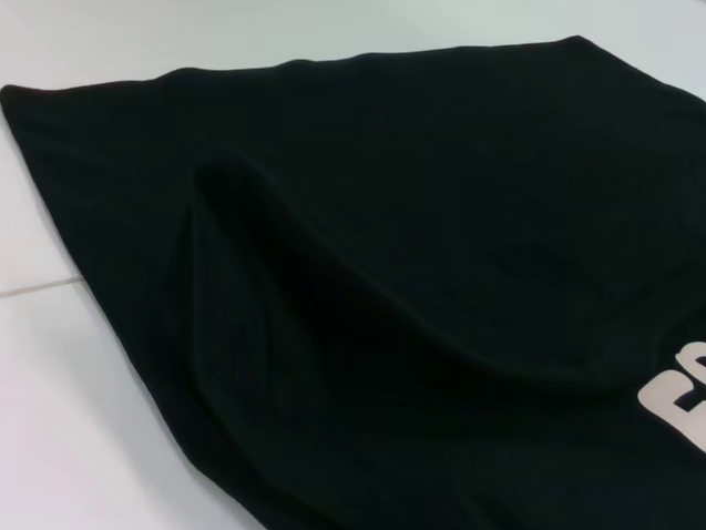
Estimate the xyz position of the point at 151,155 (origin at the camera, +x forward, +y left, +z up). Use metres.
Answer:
(0.384, 0.114, 0.062)

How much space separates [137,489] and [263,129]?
0.264 m

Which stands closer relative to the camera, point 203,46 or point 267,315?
point 267,315

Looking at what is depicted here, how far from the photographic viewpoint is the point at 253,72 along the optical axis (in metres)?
0.489

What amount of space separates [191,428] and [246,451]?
0.076 feet

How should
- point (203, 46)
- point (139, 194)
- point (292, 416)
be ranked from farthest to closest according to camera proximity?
point (203, 46) > point (139, 194) > point (292, 416)

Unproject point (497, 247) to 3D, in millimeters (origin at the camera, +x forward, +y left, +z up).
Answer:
(366, -78, 9)

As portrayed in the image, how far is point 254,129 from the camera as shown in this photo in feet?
1.411

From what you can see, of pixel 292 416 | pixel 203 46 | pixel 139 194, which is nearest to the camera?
pixel 292 416

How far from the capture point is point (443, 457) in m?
0.256

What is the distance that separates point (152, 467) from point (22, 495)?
4.0 cm

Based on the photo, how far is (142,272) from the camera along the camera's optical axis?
303 millimetres

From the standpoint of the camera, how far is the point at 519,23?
26.94 inches

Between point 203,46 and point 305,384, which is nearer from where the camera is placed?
point 305,384

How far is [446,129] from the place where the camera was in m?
0.464

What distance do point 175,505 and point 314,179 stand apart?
21.8cm

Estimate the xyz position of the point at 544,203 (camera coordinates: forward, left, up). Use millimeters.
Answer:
(406, -114, 37)

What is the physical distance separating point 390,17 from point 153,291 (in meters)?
0.446

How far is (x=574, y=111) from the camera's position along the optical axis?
518 mm

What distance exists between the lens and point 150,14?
56.0 centimetres

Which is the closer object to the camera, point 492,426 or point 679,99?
point 492,426

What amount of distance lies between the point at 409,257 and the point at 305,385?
10.5 cm

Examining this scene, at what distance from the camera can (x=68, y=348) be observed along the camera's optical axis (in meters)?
0.267
